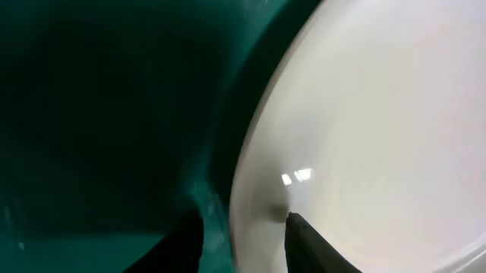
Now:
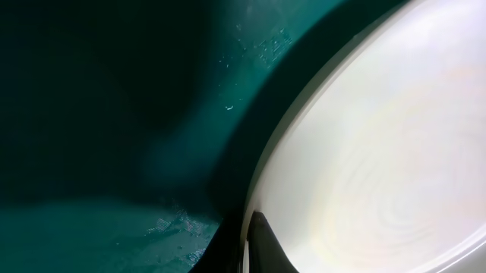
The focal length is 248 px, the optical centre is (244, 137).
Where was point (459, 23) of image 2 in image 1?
[405, 20]
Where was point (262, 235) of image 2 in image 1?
on the gripper
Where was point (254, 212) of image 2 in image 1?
on the gripper
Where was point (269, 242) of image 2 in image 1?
on the gripper
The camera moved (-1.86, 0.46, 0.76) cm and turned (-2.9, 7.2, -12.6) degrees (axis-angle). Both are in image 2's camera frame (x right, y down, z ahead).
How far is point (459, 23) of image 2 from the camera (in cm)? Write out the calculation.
Match in image 1: (405, 20)
Lens distortion: small
With the camera's turn undone = (405, 20) rotated by (2.9, -7.2, 12.6) degrees = (388, 47)
Disparity in x = 388 - 459 = -71 px
Pixels from centre = 388 - 244 = 144 px
Depth = (focal length * move right - pixels from centre * move ahead) / disparity = (248 * (-1.86) - 144 * 0.76) / (-71) = (-461.28 - 109.44) / (-71) = -570.72 / (-71) = 8.0 cm
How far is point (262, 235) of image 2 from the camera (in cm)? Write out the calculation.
Match in image 1: it moves with the camera, so can't triangulate
Depth by eye ≈ 7.3 cm
